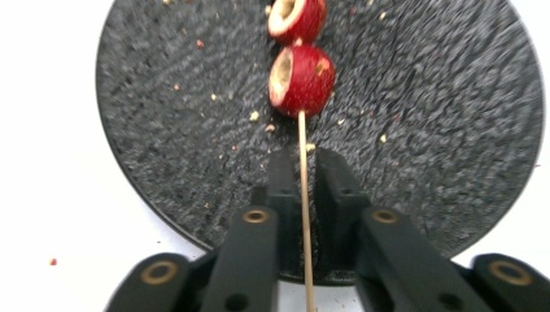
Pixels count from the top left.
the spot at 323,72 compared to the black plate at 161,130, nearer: the spot at 323,72
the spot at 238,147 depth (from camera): 13 cm
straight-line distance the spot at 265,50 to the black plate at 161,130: 7 cm
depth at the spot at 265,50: 15 cm
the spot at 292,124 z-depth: 13 cm
